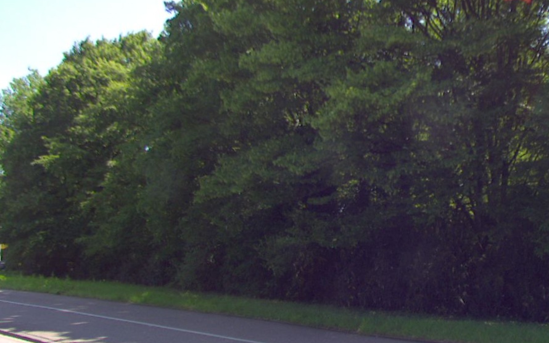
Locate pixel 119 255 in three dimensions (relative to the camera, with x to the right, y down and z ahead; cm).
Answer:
(-897, 492, 3838)

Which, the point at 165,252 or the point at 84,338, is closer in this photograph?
the point at 84,338

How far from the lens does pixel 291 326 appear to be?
12.7 m

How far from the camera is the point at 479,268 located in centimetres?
1701

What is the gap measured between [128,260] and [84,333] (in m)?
23.8

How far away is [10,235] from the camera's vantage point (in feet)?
135

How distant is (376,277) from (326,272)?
4.29 metres

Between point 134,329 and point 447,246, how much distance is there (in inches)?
378

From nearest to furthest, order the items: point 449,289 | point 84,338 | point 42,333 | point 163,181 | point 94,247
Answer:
point 84,338
point 42,333
point 449,289
point 163,181
point 94,247

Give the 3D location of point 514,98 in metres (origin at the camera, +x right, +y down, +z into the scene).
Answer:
(5.14, -1.56, 12.73)

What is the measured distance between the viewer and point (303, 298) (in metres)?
21.5

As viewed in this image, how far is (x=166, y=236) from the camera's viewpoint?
31.0 metres

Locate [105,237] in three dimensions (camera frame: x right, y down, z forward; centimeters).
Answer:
(-879, 351, 3465)

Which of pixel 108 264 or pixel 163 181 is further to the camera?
pixel 108 264

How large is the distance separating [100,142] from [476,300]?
34.8 meters

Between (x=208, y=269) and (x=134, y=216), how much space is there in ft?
22.1

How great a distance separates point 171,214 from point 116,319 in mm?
17042

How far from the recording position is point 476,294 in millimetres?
15787

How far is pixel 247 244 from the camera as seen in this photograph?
21.9m

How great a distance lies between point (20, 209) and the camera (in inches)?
1656

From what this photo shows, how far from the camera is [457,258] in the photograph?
18.6 meters

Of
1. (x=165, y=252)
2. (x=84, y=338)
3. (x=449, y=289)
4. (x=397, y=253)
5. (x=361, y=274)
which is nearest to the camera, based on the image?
(x=84, y=338)

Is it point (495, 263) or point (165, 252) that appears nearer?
point (495, 263)
